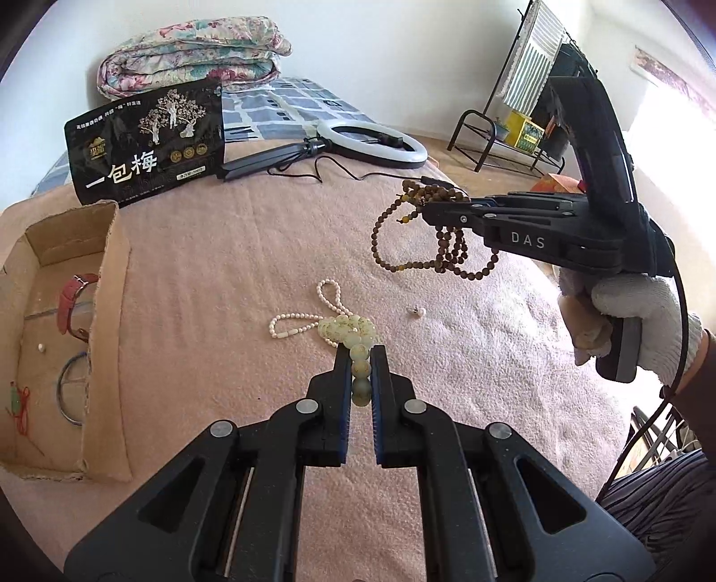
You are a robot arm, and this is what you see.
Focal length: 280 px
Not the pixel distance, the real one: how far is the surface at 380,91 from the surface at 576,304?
Estimated: 1836mm.
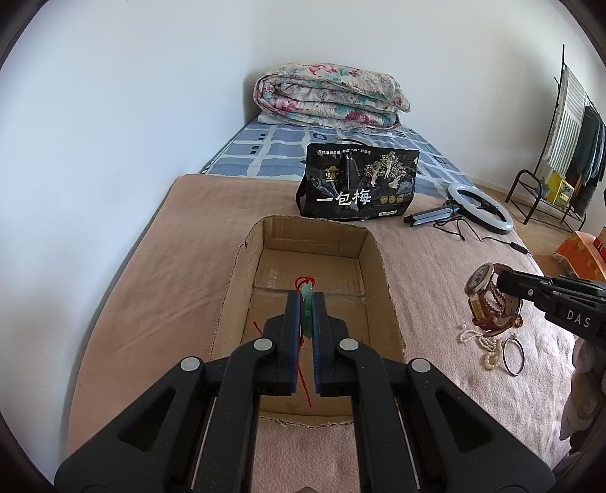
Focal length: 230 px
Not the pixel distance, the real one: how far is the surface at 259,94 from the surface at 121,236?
Estimated: 861mm.
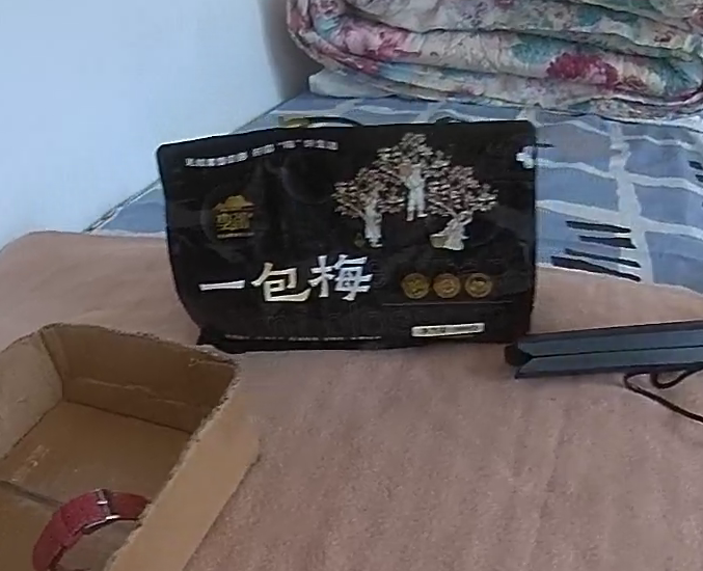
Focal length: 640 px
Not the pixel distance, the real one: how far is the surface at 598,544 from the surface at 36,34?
Estimated: 719mm.
